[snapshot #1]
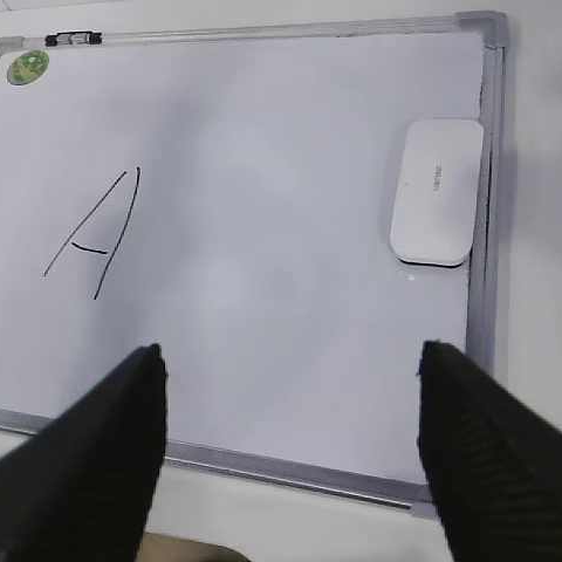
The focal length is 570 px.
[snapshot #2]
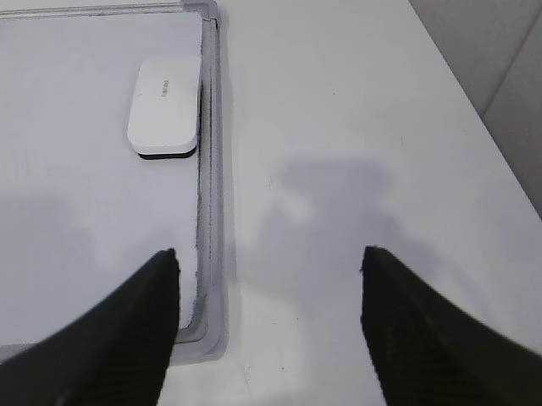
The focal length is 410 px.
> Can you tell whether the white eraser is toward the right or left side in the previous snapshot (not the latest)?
Right
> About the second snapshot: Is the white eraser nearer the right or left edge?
Left
